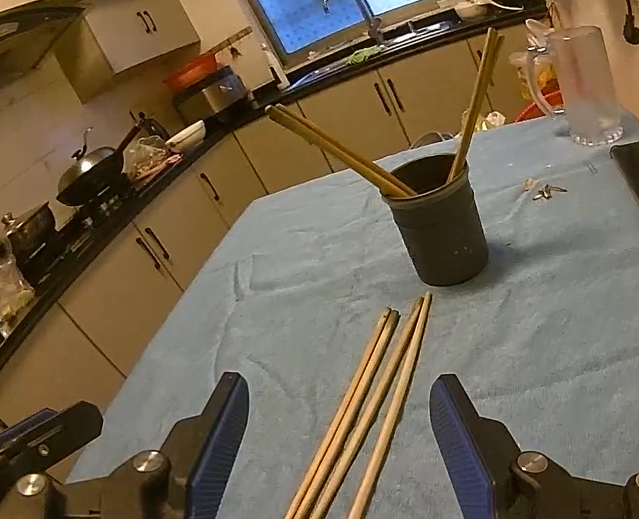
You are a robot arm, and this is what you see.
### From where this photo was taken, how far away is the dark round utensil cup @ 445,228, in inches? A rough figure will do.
13 inches

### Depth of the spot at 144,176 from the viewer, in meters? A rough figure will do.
1.57 meters

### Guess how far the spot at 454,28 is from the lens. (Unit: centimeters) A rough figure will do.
132 centimeters

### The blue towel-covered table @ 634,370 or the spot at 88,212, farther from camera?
The spot at 88,212

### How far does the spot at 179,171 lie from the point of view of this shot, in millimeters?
1481 millimeters

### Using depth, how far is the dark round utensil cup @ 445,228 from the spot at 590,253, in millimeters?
135 millimeters

